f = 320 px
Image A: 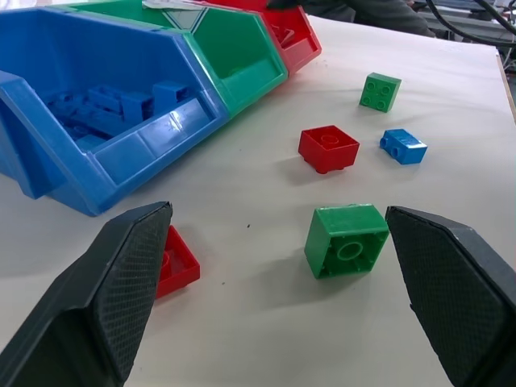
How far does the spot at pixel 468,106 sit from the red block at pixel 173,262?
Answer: Around 39 cm.
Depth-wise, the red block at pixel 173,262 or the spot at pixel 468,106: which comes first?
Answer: The red block at pixel 173,262.
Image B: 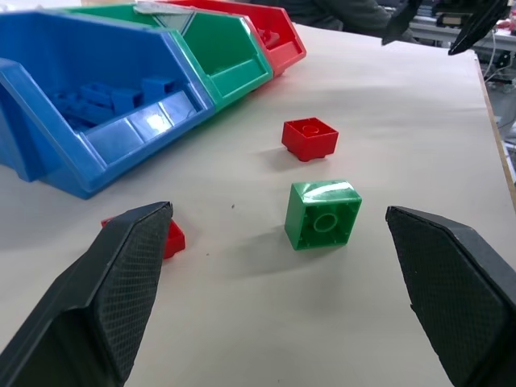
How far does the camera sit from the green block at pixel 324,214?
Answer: Around 16 cm.
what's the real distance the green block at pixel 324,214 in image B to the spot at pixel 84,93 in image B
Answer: Around 23 cm.
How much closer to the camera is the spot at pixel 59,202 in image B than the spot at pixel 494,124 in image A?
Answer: 14 cm.
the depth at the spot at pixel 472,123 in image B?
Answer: Around 34 cm.
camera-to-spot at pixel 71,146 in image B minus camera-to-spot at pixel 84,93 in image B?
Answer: Around -11 cm.
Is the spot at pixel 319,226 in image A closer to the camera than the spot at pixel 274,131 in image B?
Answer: Yep.
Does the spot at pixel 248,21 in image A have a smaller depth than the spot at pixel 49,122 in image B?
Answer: Nope.
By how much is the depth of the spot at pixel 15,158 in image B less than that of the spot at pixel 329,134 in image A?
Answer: 7 cm.
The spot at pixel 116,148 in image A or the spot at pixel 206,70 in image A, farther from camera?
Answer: The spot at pixel 206,70 in image A.
